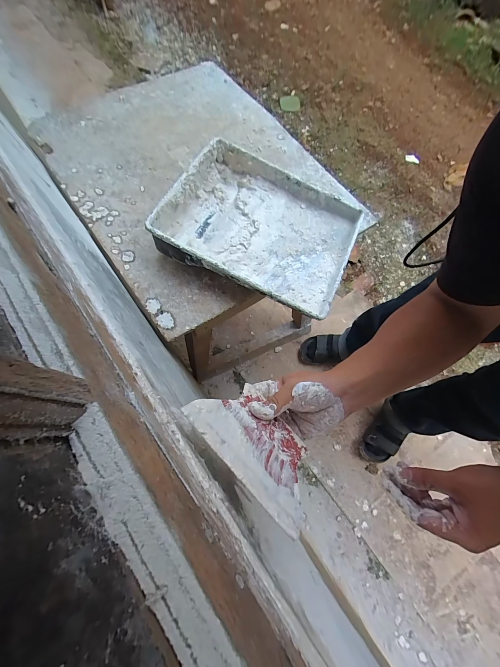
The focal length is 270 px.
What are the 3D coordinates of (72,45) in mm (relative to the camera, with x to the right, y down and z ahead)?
(-1192, -1931, 1822)

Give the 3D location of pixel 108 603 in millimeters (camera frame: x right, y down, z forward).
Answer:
(-40, 76, 77)

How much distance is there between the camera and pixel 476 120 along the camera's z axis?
178.8 centimetres

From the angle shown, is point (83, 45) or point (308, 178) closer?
point (308, 178)

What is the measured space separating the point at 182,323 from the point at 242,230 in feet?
0.74

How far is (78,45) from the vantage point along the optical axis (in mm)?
1840

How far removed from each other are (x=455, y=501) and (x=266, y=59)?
2772mm

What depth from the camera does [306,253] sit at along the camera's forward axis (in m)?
0.56

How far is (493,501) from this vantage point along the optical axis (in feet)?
0.78

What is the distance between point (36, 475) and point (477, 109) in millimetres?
2810

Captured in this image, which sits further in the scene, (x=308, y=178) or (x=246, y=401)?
(x=308, y=178)

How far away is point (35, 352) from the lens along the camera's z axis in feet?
0.39

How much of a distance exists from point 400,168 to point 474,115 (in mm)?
815

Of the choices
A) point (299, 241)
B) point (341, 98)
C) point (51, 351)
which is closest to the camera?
point (51, 351)

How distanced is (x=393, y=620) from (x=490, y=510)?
901mm

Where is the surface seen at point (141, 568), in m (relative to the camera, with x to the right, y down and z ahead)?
(-0.037, 0.081, 0.094)

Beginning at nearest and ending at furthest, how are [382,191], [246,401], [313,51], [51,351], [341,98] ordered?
[51,351]
[246,401]
[382,191]
[341,98]
[313,51]

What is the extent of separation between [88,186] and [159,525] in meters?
0.71

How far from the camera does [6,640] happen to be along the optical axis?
0.05 metres

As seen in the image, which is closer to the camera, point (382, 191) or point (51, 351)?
point (51, 351)

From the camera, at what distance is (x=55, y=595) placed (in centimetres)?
6.5

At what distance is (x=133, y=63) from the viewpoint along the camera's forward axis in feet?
6.34

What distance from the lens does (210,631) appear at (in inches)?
3.69
